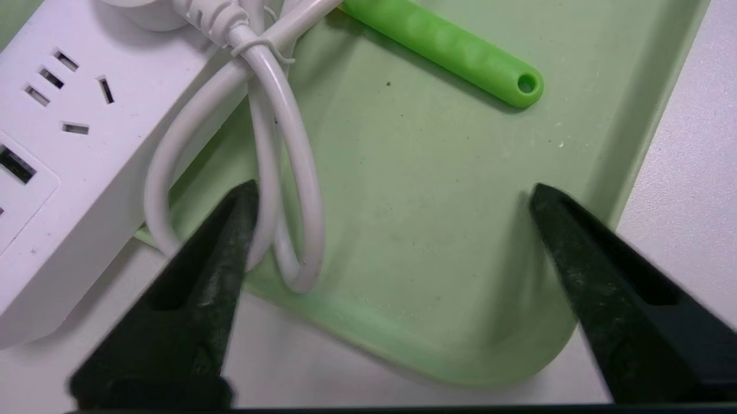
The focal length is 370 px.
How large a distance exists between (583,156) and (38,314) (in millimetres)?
194

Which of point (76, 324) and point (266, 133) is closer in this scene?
point (266, 133)

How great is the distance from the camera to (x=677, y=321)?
70 mm

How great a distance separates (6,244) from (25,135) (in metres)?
0.034

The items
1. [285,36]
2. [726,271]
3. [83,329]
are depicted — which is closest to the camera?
[285,36]

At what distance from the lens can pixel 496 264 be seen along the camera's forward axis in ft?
0.418

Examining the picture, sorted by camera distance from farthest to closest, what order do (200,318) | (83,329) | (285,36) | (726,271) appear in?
(83,329)
(726,271)
(285,36)
(200,318)

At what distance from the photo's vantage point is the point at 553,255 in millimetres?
108

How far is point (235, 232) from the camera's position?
0.098m

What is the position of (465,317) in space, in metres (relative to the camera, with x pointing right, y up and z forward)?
(0.033, -0.037, 0.127)

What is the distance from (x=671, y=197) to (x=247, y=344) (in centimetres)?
15.7

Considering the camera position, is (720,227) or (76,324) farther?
(76,324)

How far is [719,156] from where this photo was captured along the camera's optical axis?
0.402 feet

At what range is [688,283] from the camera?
121 millimetres

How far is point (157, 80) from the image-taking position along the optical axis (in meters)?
0.109

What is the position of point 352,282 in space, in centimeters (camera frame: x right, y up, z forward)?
(-0.6, -2.6, 13.2)

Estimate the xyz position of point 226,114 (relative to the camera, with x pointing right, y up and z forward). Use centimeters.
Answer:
(-4.7, 3.1, 12.2)

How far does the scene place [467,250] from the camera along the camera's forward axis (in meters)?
0.129

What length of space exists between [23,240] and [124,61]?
6.2cm

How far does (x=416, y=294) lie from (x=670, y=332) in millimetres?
73

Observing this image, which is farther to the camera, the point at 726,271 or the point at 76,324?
the point at 76,324

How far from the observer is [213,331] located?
8.2 centimetres

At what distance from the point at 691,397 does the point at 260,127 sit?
0.363 ft
